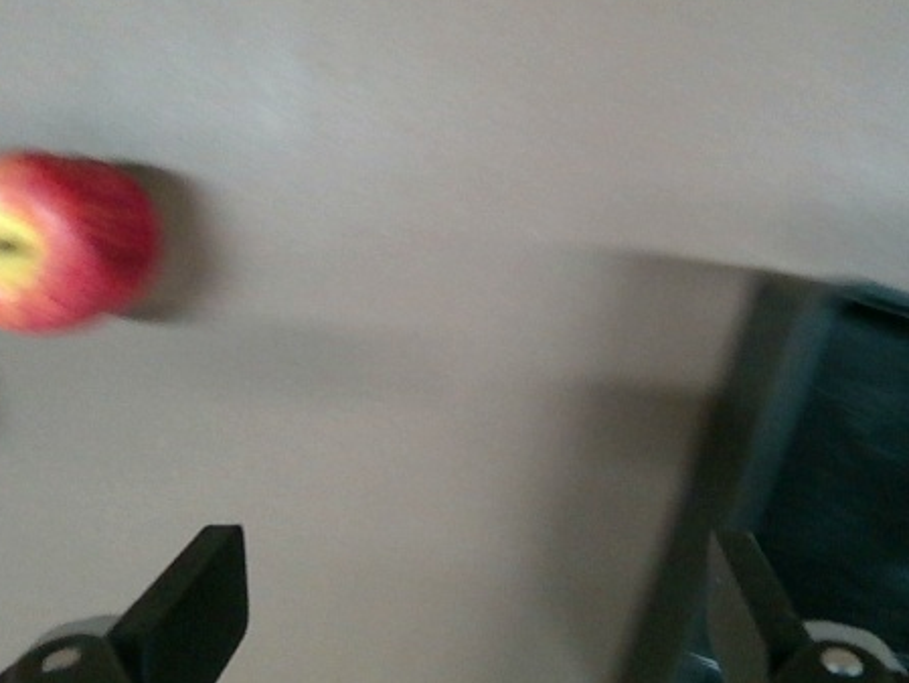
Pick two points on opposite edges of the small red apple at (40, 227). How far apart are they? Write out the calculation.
Physical size ~ 6.5 cm
Opposite edges: (40, 153), (40, 331)
Size in pixels = 331 - 153 = 178 px
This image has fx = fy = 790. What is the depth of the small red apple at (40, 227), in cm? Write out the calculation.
Distance = focal length * physical size / size in pixels = 790 * 6.5 / 178 = 28.8 cm
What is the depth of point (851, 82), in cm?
31.3
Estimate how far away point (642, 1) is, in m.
0.313
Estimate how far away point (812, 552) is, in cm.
33.9
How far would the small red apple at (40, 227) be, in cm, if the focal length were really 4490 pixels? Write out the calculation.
Distance = focal length * physical size / size in pixels = 4490 * 6.5 / 178 = 164.0 cm
